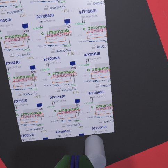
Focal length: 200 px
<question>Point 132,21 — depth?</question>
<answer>38.4 centimetres</answer>
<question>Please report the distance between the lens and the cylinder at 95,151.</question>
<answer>38.5 centimetres</answer>
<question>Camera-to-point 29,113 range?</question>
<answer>43.2 centimetres</answer>
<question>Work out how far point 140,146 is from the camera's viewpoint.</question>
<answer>45.4 centimetres</answer>
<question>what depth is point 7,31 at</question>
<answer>38.9 centimetres</answer>
